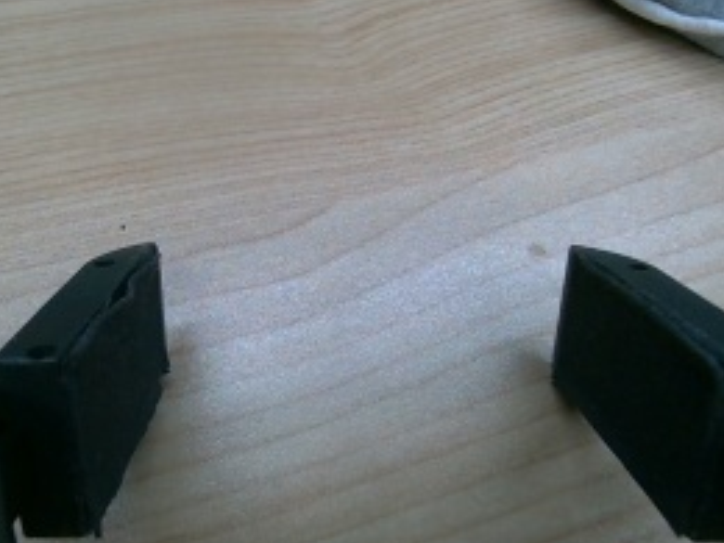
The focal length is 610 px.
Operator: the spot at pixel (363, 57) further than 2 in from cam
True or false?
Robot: true
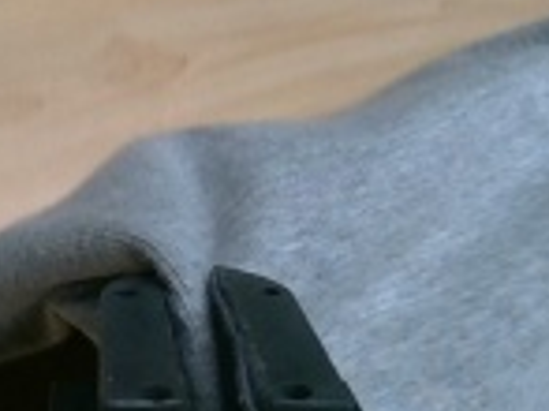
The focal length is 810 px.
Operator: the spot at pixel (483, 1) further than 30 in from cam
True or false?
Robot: false
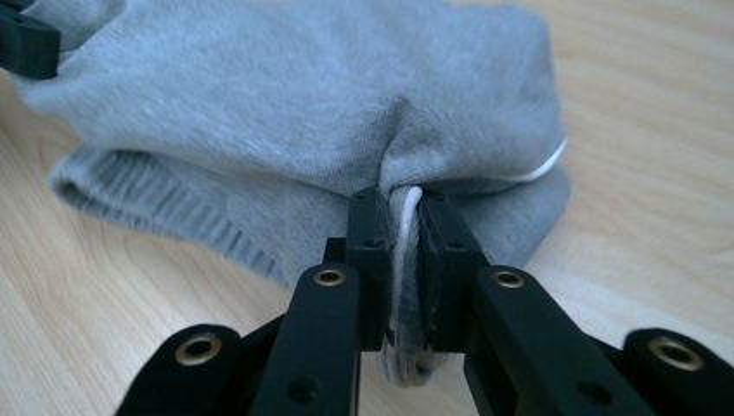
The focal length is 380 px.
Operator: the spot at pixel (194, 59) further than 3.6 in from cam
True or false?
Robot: true
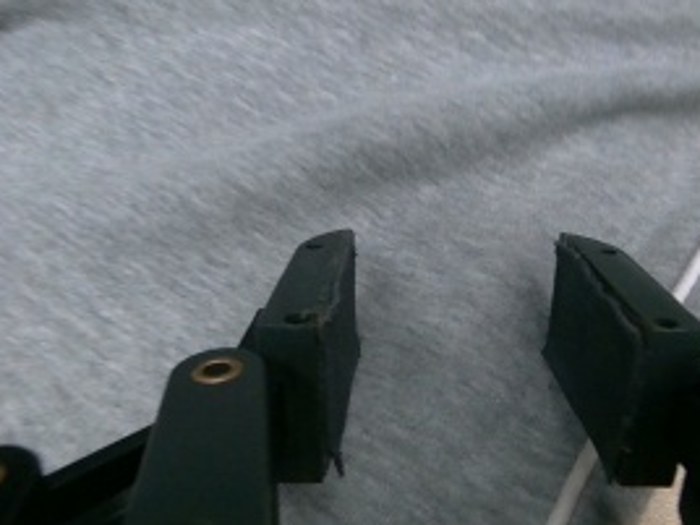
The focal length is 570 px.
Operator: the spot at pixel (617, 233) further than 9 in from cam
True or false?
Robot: false
